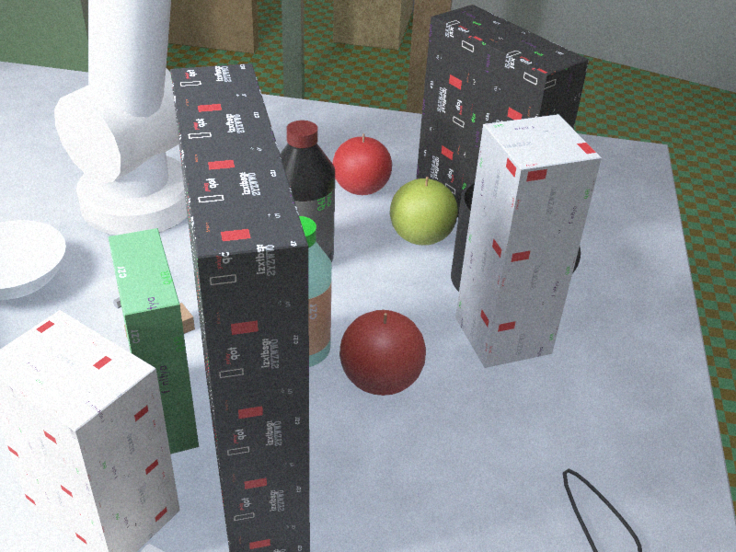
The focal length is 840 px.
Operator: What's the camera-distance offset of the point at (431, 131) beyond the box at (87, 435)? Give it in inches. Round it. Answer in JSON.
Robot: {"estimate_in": 17}
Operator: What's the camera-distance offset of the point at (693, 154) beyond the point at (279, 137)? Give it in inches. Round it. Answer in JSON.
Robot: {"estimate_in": 50}
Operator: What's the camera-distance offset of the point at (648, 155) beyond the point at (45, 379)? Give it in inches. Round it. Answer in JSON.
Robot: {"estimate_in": 22}
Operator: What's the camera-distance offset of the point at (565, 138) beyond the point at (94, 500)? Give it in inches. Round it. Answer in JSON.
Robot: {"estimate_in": 5}
